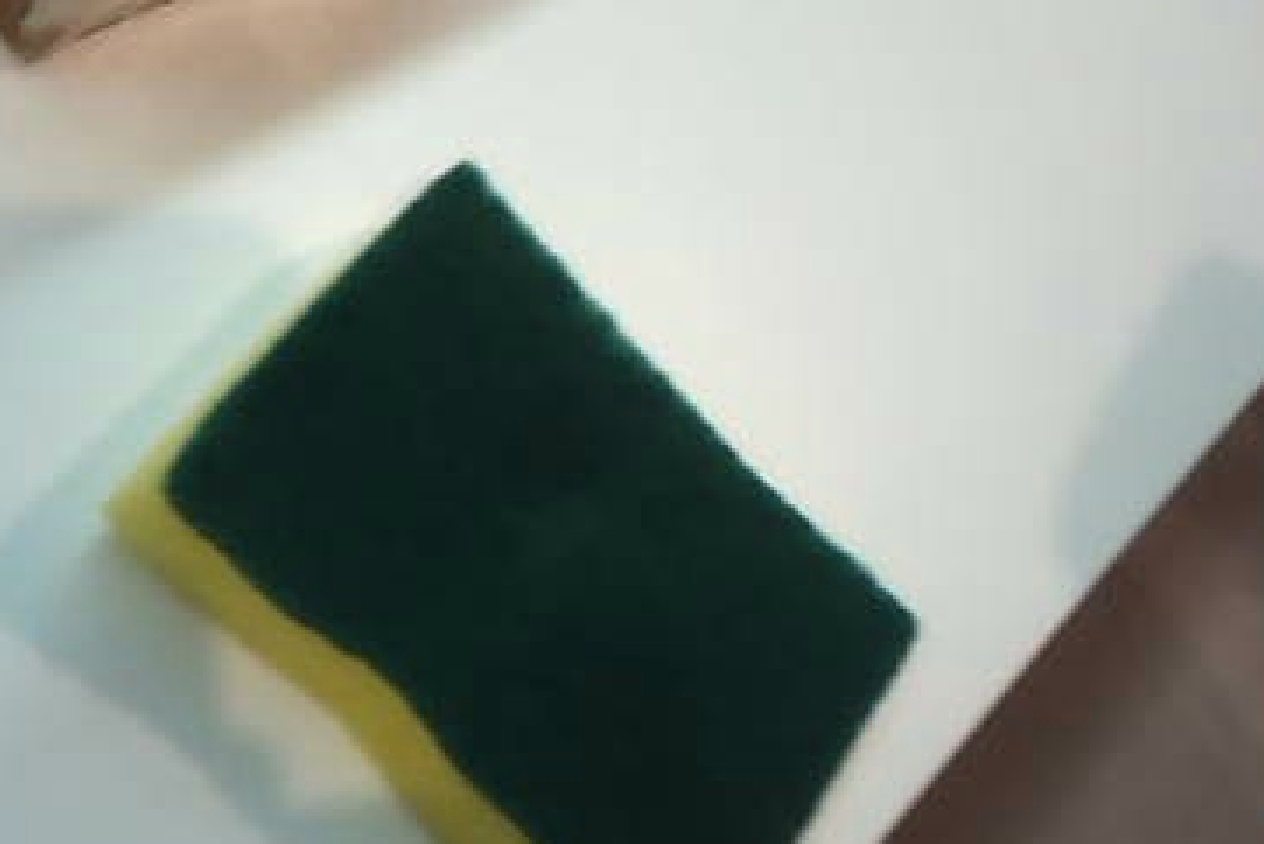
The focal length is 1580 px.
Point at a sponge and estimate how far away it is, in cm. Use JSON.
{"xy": [446, 502], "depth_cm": 21.7}
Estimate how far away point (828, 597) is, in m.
0.24
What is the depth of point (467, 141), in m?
0.27
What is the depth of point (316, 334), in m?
0.21
